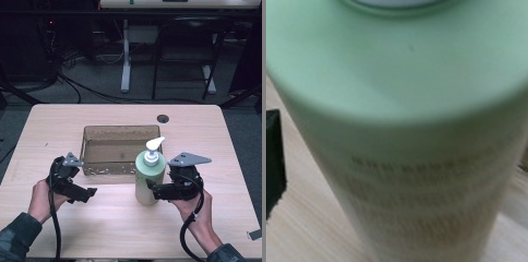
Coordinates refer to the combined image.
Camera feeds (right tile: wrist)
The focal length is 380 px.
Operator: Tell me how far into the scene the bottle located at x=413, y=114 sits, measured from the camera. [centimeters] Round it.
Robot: Around 8 cm.
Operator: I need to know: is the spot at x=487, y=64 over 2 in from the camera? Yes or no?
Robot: yes
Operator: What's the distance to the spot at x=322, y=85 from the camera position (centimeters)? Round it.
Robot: 8 cm or so.
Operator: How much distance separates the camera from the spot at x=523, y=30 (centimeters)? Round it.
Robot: Its depth is about 8 cm.
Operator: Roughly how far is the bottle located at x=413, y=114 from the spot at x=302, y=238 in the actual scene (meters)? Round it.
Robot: Estimated: 0.20 m.
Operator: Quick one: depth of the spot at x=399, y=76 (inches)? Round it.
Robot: Depth: 3 in.
